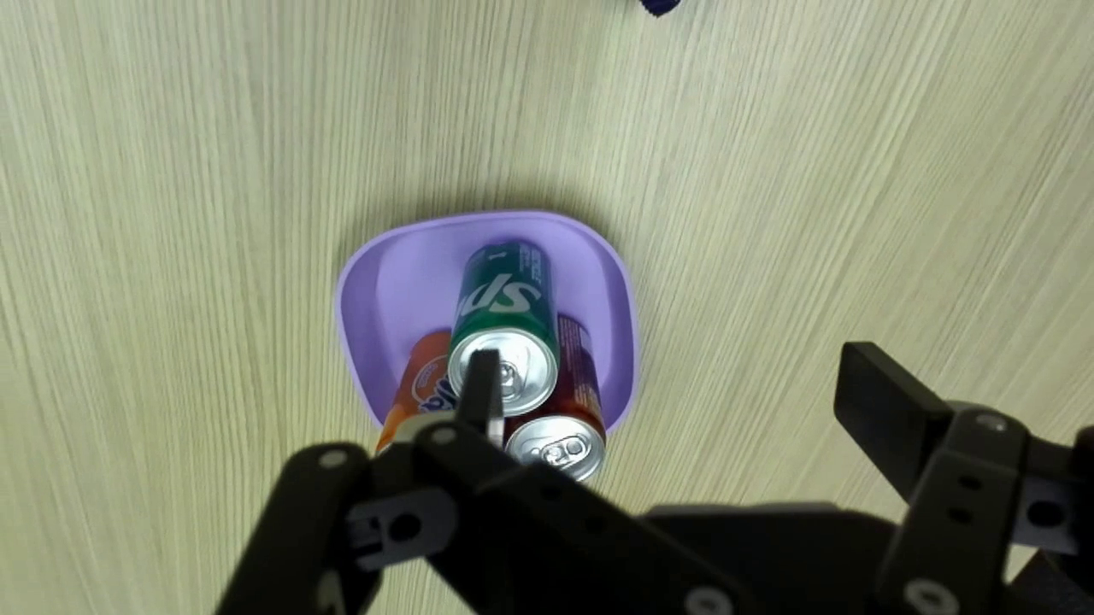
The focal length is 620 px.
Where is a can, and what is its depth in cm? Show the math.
Position in the image: (507, 313)
Opposite edges: (455, 320), (556, 333)
Size in pixels = sqrt((556 - 455)^2 + (333 - 320)^2) = 102 px
Physical size ≈ 5.1 cm
Depth = focal length * physical size / size in pixels = 620 * 5.1 / 102 = 31.0 cm
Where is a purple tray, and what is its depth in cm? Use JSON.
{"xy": [397, 293], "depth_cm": 40.6}
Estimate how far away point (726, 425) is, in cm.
46.8
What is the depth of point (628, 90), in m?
0.348
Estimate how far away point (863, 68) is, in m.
0.344
